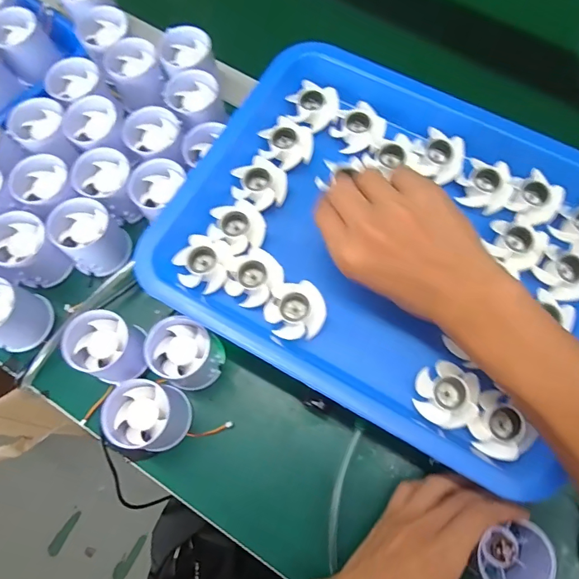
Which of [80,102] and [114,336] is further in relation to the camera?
[80,102]

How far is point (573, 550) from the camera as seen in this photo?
0.311 m

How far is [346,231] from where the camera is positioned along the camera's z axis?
0.832ft

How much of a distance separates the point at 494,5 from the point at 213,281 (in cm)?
88.6

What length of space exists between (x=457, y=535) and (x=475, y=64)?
107.9 centimetres

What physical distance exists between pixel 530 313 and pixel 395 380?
0.350 ft

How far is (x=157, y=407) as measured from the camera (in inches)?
13.14

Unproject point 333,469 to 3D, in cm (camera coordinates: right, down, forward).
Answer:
(3.7, 15.0, 33.8)

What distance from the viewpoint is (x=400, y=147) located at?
34.9 cm

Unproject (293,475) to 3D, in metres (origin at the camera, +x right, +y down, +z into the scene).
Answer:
(0.004, 0.159, 0.348)

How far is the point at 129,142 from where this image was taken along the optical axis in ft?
1.366

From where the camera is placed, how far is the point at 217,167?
349 millimetres

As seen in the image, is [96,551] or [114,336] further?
[96,551]

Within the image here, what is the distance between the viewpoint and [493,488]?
0.252 meters

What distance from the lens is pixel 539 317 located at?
23.1 cm

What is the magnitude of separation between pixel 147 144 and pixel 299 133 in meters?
0.161

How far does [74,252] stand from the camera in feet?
1.263

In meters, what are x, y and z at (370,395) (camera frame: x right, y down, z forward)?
(0.058, 0.076, 0.291)

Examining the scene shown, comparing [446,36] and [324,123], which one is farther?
[446,36]

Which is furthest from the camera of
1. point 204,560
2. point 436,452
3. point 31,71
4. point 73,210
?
point 31,71

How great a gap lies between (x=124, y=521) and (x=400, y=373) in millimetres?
1007

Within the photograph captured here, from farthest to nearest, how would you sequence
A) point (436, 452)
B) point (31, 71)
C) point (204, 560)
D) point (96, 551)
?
1. point (96, 551)
2. point (31, 71)
3. point (204, 560)
4. point (436, 452)

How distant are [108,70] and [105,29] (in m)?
0.067
